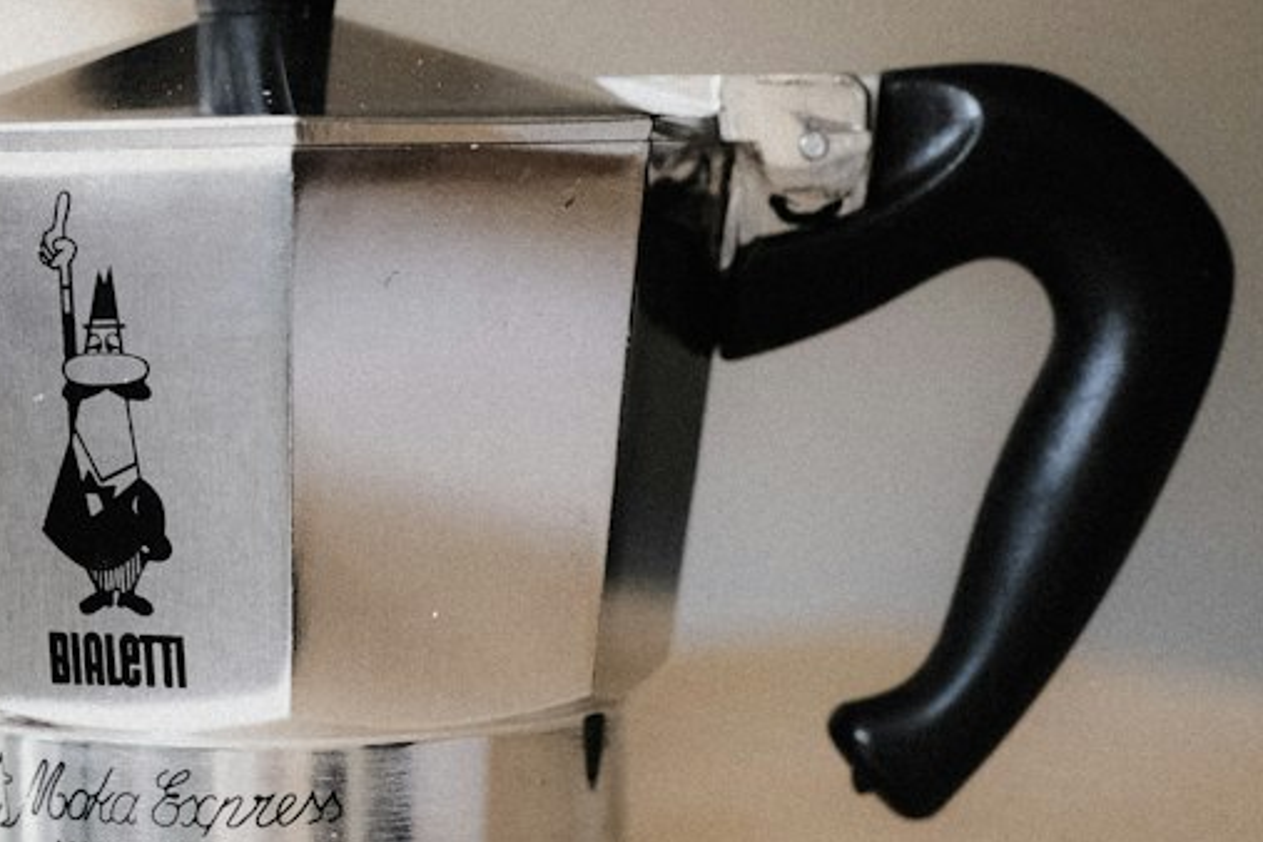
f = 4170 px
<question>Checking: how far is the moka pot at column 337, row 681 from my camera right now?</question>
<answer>36.1 centimeters</answer>
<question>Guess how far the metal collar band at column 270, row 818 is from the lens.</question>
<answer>36.7 centimeters</answer>
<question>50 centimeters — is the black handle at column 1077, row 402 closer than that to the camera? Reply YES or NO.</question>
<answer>YES</answer>
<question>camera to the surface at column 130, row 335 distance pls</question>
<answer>36.0 centimeters</answer>
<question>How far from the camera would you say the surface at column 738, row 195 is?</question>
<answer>36.7 centimeters</answer>
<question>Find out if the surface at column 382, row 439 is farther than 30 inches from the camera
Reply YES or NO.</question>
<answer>NO</answer>
